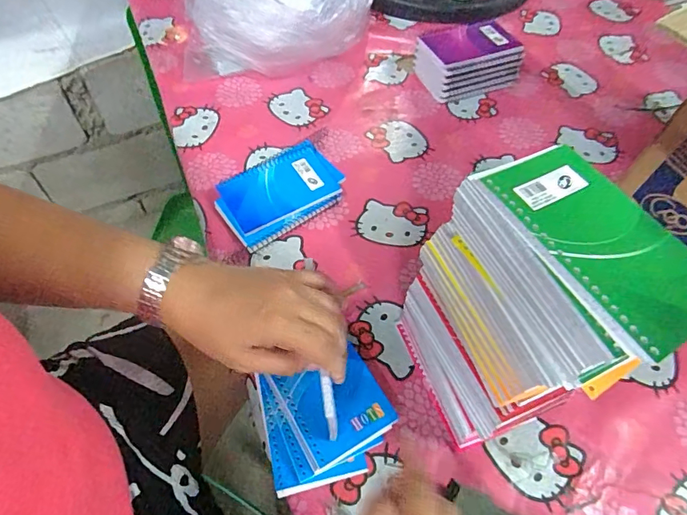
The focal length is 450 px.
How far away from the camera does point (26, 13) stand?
865mm

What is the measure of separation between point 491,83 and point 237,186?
1.344 feet

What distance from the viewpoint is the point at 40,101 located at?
991 mm

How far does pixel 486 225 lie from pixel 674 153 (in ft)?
1.135

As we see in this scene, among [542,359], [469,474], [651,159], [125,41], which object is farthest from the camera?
[125,41]

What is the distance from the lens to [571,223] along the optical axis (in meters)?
0.270

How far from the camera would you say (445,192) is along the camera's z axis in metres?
0.582

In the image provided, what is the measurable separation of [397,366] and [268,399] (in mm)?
130

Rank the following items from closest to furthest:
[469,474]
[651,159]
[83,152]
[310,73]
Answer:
[469,474], [651,159], [310,73], [83,152]

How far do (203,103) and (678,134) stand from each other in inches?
23.01

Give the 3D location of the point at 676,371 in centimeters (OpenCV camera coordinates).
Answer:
(33.1, 11.4, 46.4)

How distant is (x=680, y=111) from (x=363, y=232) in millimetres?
353

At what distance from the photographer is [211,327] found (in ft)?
0.980

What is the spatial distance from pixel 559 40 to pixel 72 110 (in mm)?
1038

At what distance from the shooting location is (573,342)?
25.2 centimetres

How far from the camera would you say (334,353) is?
31.6 cm

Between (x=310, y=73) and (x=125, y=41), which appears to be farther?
(x=125, y=41)

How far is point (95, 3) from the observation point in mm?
900

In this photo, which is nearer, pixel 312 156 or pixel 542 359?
pixel 542 359

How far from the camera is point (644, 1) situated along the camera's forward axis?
0.860 m

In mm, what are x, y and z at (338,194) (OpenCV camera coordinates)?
(-7, -77, 551)

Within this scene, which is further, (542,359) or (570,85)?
(570,85)

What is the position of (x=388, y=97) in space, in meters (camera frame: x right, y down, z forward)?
(0.065, -0.239, 0.676)
